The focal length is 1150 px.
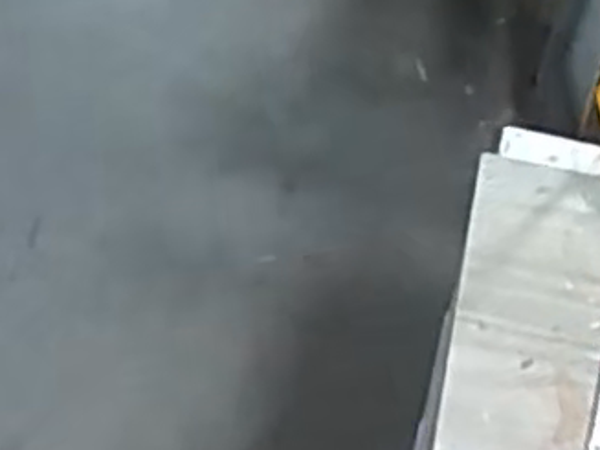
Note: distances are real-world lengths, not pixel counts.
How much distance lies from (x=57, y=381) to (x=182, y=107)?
54.6 centimetres

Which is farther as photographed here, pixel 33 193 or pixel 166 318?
pixel 33 193

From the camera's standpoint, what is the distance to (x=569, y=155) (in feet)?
2.111

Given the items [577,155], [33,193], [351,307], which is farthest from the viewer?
[33,193]

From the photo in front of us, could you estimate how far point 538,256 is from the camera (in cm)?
58.0

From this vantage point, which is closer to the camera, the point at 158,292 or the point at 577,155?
the point at 577,155

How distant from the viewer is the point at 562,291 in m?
0.566

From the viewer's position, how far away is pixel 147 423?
156.2 cm

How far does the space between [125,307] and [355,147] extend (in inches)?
23.08

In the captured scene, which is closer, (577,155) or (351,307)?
(577,155)

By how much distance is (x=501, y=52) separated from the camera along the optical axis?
84.53 inches

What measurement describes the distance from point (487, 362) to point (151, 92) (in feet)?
4.826

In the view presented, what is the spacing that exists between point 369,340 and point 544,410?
1076 millimetres

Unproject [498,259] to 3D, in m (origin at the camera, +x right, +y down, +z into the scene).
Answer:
(0.098, 0.017, 0.576)

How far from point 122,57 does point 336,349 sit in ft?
2.376

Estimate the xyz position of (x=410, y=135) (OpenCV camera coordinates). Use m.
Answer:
(0.198, -0.164, 2.084)

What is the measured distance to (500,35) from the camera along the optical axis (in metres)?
2.161

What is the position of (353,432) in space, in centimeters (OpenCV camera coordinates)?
(6.8, 26.7, 152.2)

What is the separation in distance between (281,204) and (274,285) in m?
0.176

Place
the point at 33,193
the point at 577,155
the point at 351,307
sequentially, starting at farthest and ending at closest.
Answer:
the point at 33,193, the point at 351,307, the point at 577,155

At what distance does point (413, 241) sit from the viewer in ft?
5.644

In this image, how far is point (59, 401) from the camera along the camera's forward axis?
158.1 centimetres

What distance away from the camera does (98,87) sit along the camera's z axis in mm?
1965
